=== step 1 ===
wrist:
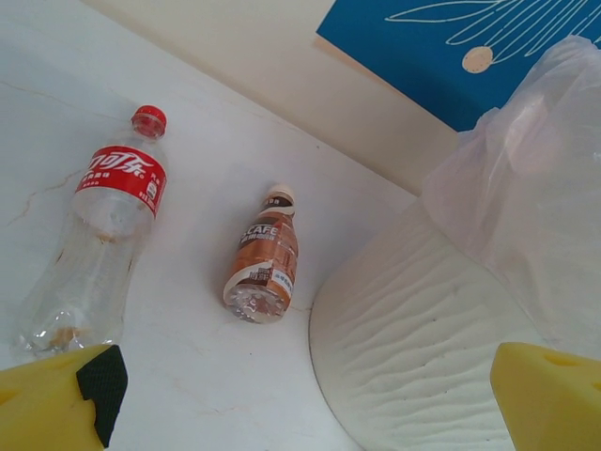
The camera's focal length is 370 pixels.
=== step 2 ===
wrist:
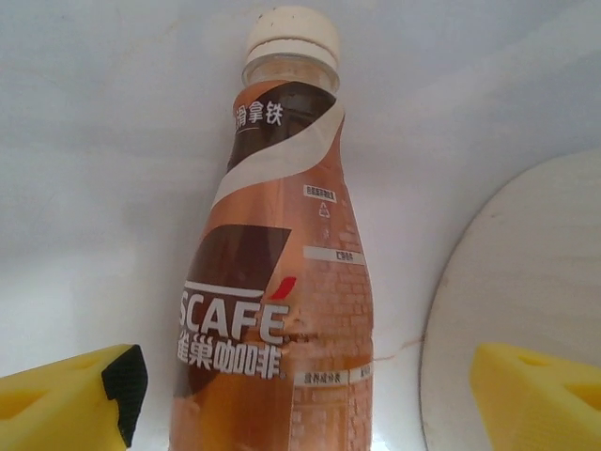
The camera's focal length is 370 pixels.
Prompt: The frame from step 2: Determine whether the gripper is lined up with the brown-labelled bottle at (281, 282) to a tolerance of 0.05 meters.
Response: yes

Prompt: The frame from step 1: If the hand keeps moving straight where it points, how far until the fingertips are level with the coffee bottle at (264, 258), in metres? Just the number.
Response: 0.207

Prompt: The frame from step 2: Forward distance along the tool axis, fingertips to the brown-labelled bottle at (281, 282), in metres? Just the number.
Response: 0.007

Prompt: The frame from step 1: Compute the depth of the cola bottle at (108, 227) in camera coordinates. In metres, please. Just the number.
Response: 0.284

